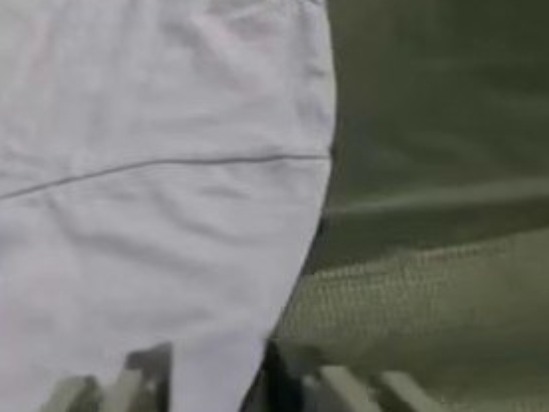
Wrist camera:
Input: Check: the spot at pixel (480, 114) nearer than 60cm to camera? Return JSON.
Output: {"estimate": true}
Input: Check whether the spot at pixel (239, 82) lies at a greater depth than the spot at pixel (50, 277). Return JSON.
Output: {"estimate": true}
Input: How far back from the lens is the spot at pixel (237, 180)? Report lengths in cm. Return JSON.
Output: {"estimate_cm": 29.2}
Input: distance the spot at pixel (50, 277) and the spot at pixel (86, 174)
Report lengths in cm. Return JSON.
Output: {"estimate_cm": 5.6}
